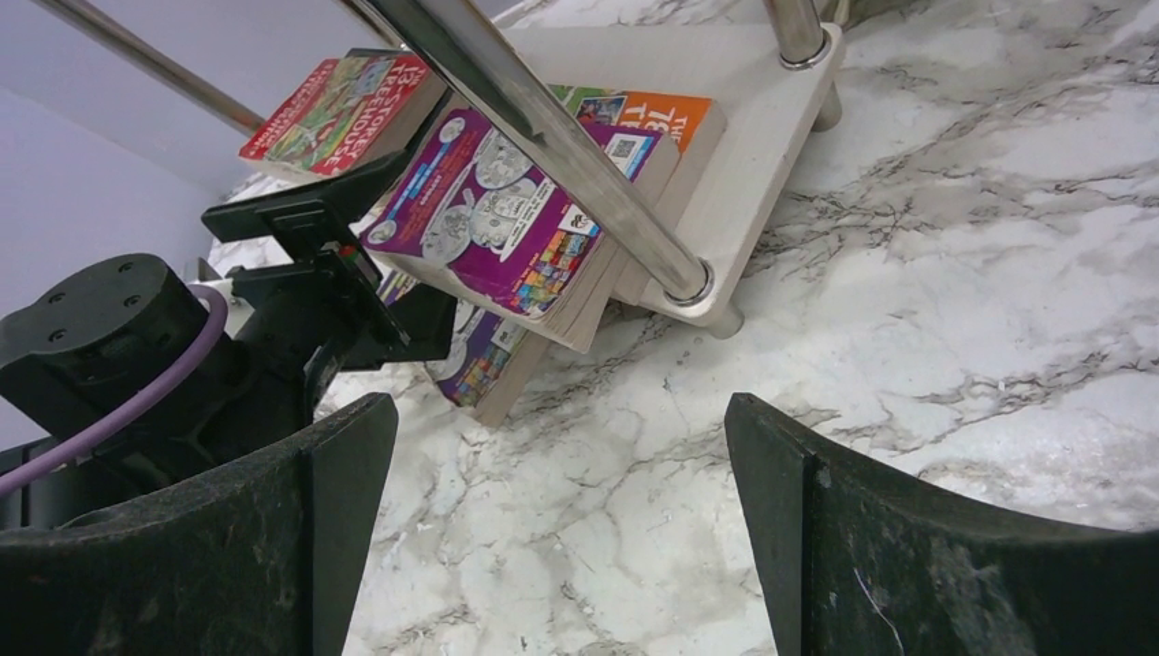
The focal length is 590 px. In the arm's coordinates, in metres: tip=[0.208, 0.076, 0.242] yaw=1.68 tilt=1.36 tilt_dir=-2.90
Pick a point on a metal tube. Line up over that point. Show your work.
Metal tube: pixel (453, 37)
Going straight down, the gripper lands at: (794, 517)
Offset right in the picture: about -0.019 m
Offset up in the picture: about 0.115 m
Picture right, in the arm's axes = (cos(yaw), sin(yaw)) = (cos(1.68), sin(1.68)) = (-0.109, 0.994)
Picture up, in the arm's axes = (-sin(yaw), cos(yaw)) = (-0.994, -0.109)
Move = offset right * picture right + offset up * picture up = -0.019 * (-0.109, 0.994) + 0.115 * (-0.994, -0.109) = (-0.112, -0.031) m
New position = tip + move = (0.208, 0.076) + (-0.112, -0.031) = (0.096, 0.045) m
Length of the move = sqrt((-0.112)^2 + (-0.031)^2) = 0.116 m
Lined up to begin with (within 0.02 m)? 0.116 >= 0.02, so no
